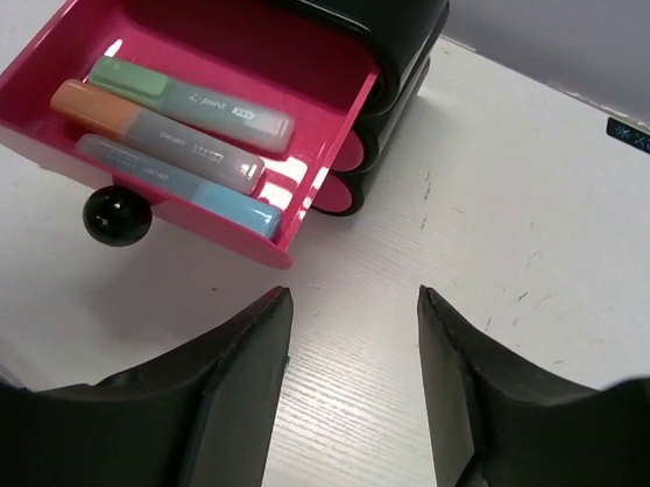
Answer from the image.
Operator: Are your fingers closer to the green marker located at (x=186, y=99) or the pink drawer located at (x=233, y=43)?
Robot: The green marker.
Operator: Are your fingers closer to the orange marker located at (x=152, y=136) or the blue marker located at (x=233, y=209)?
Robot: The blue marker.
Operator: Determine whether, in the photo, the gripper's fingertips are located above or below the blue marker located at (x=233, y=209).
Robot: Below.
